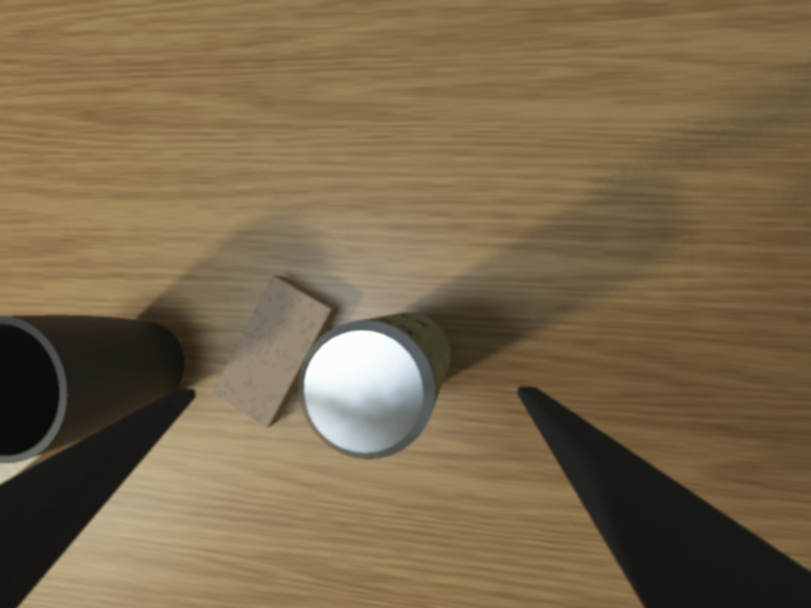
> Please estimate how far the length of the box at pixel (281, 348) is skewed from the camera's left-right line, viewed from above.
61 deg
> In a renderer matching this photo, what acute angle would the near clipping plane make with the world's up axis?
82 deg
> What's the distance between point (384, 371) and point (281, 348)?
0.14 metres
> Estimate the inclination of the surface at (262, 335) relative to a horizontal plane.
0 deg
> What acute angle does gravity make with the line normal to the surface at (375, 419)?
0 deg
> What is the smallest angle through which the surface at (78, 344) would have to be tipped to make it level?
89 deg
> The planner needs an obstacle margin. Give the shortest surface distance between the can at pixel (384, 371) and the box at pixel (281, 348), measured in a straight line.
0.03 metres
